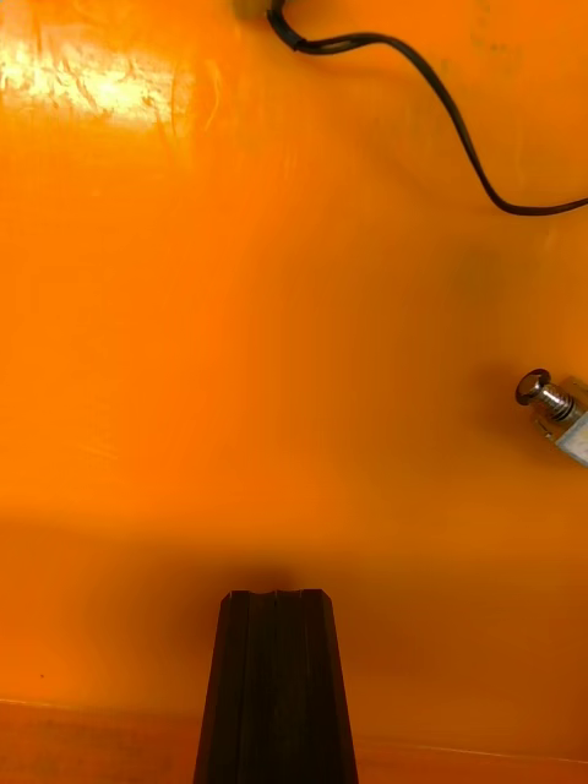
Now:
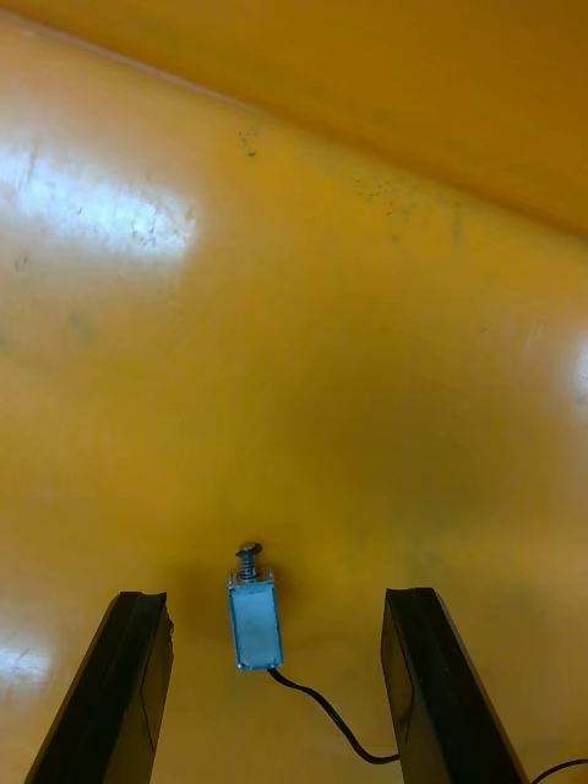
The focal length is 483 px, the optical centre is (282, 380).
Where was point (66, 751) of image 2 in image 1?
on the gripper
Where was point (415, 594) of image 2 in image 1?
on the gripper
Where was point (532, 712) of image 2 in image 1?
out of view
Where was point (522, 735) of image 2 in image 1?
out of view
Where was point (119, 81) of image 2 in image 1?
out of view
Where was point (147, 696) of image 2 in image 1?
on the gripper
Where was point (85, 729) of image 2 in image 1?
on the gripper
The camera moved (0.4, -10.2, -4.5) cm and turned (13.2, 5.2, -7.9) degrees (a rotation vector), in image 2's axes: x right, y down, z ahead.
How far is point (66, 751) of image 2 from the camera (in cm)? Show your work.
Match in image 1: it moves with the camera, so can't triangulate
Estimated depth ~ 6.7 cm
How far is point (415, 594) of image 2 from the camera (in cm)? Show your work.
Match in image 1: it moves with the camera, so can't triangulate
Estimated depth ~ 9.5 cm
